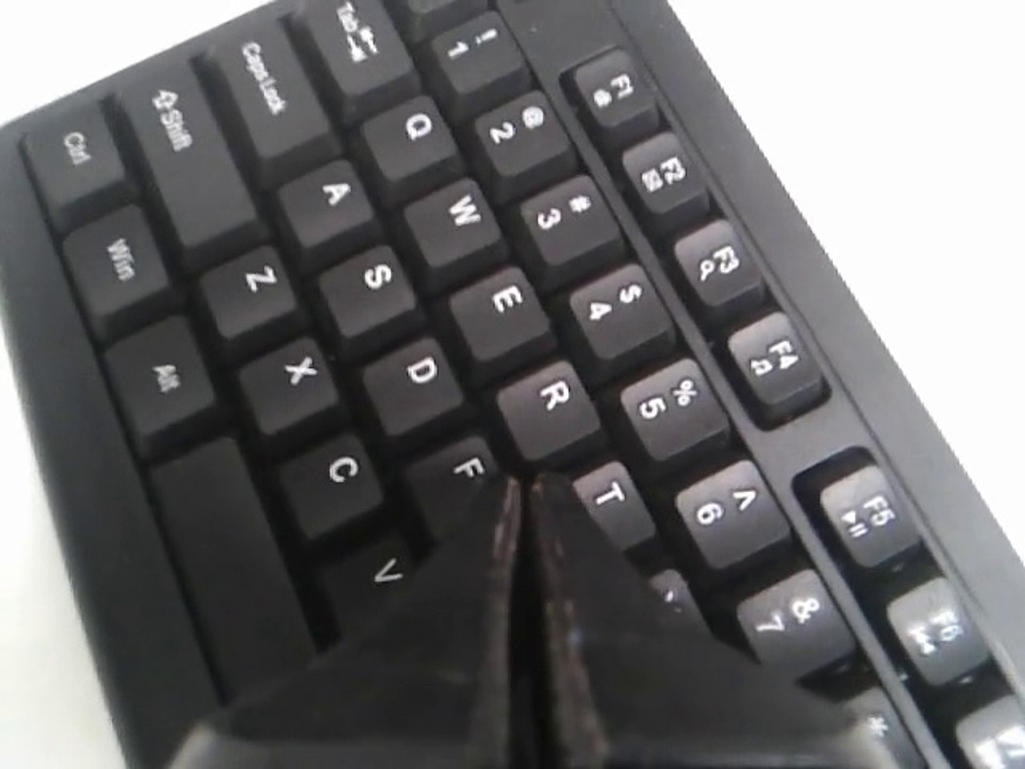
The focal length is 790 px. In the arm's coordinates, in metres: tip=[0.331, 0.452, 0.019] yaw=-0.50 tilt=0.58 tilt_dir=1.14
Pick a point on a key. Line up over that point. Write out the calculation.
Key: pixel (244, 601)
Going straight down, the gripper lands at: (521, 571)
Error right in the image ≈ -0.045 m
Error up in the image ≈ -0.005 m
Image right, in the arm's axes = (cos(yaw), sin(yaw)) = (cos(-0.50), sin(-0.50)) = (0.878, -0.479)
Image up, in the arm's axes = (-sin(yaw), cos(yaw)) = (0.479, 0.878)
Move = error right * image right + error up * image up = -0.045 * (0.878, -0.479) + (-0.005) * (0.479, 0.878) = (-0.042, 0.017) m
Goal = tip + move = (0.331, 0.452) + (-0.042, 0.017) = (0.289, 0.469) m
Distance to move = sqrt((-0.042)^2 + 0.017^2) = 0.045 m
Lined up before moving (within 0.02 m)? 0.045 >= 0.02, so no
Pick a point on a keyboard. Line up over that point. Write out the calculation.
Keyboard: pixel (372, 255)
Going straight down, the gripper lands at: (521, 571)
Error right in the image ≈ -0.027 m
Error up in the image ≈ 0.054 m
Image right, in the arm's axes = (cos(yaw), sin(yaw)) = (cos(-0.50), sin(-0.50)) = (0.878, -0.479)
Image up, in the arm's axes = (-sin(yaw), cos(yaw)) = (0.479, 0.878)
Move = error right * image right + error up * image up = -0.027 * (0.878, -0.479) + 0.054 * (0.479, 0.878) = (0.002, 0.060) m
Goal = tip + move = (0.331, 0.452) + (0.002, 0.060) = (0.333, 0.512) m
Distance to move = sqrt(0.002^2 + 0.060^2) = 0.060 m
Lined up before moving (within 0.02 m)? 0.060 >= 0.02, so no
